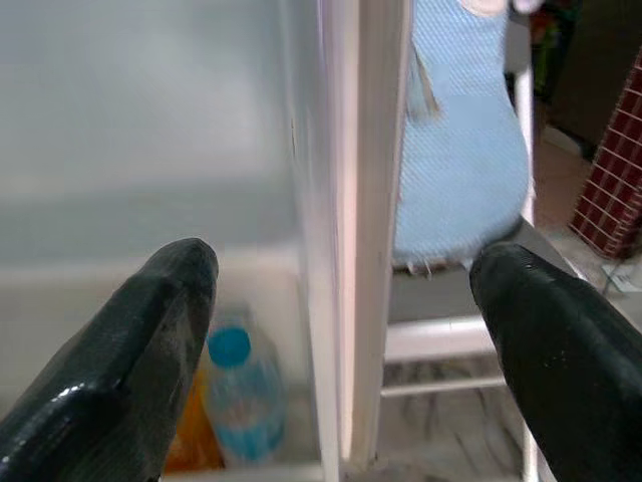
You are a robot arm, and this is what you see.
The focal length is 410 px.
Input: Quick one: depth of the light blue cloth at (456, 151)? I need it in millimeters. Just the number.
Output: 504
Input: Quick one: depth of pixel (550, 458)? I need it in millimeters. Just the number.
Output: 71
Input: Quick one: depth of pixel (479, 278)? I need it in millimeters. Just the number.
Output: 102
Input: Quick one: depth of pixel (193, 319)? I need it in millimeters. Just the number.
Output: 82
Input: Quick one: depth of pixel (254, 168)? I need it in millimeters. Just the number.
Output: 221
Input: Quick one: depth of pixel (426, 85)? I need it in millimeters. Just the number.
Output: 502
